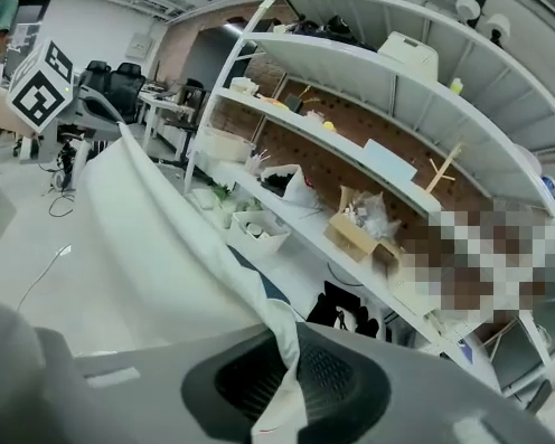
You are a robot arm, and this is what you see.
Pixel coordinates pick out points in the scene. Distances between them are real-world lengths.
Tell me the distance between pixel (254, 247) and pixel (160, 137).
=> 316.5 cm.
How far is pixel (243, 262) from me, looking through this camera?
=> 68.6 cm.
From where this photo was taken, how far away is pixel (160, 137)?
=> 267.5 cm.
When you look at this picture and think about how far things are from the camera, which would you say is nearer, pixel (257, 161) or pixel (373, 145)?
=> Pixel (373, 145).
